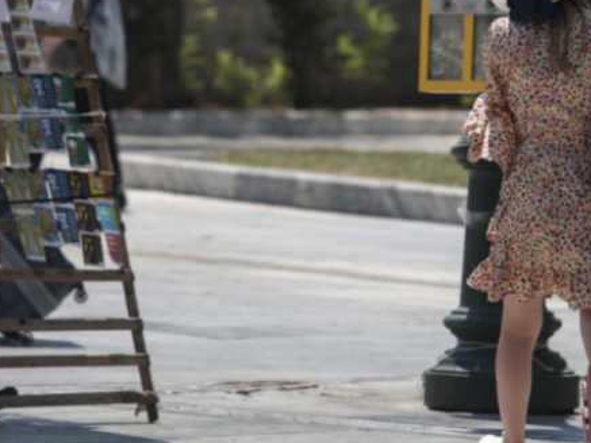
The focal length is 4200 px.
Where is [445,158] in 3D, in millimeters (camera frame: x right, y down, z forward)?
(1344, -563, 37576)

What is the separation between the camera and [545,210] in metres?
11.9

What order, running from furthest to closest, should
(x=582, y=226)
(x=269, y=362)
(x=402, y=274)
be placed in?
(x=402, y=274), (x=269, y=362), (x=582, y=226)

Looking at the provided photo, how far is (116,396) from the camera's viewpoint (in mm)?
14546

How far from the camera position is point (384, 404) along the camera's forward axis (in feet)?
52.3

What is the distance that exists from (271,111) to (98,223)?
34.6 meters

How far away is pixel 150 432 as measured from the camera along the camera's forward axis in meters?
14.3

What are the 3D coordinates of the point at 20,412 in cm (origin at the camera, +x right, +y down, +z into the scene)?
(-100, 70, 1534)

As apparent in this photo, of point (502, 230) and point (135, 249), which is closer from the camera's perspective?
point (502, 230)

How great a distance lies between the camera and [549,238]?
11886 mm

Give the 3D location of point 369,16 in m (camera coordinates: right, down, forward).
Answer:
(0.91, -2.51, 51.39)

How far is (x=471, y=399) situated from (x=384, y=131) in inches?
1290

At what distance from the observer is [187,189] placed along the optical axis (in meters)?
34.5

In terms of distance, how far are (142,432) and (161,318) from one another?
618cm

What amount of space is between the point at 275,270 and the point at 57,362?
1031 cm

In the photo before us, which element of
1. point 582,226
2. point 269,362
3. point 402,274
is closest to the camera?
point 582,226

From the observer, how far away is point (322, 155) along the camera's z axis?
123 ft

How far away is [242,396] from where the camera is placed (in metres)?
16.2

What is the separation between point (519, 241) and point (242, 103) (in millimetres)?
38008

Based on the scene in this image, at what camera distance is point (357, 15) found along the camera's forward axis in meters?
52.6

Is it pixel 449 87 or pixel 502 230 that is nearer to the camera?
pixel 502 230

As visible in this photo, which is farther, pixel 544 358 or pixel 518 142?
pixel 544 358

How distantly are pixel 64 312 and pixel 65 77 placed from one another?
589cm
